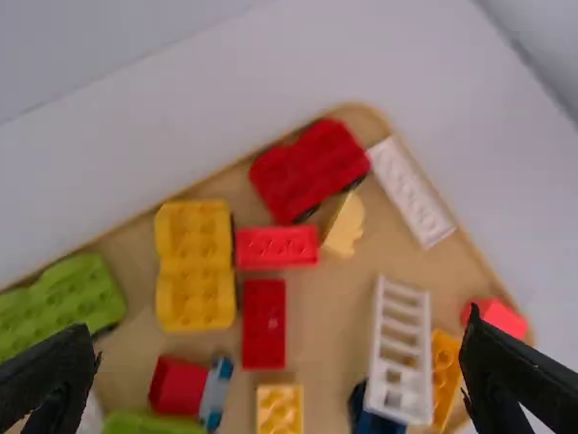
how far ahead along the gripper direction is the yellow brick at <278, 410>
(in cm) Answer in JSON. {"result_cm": 10}
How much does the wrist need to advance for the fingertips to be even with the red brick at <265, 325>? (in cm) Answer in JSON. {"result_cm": 14}
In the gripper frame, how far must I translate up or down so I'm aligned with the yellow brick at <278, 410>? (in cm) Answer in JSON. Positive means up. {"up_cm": -17}
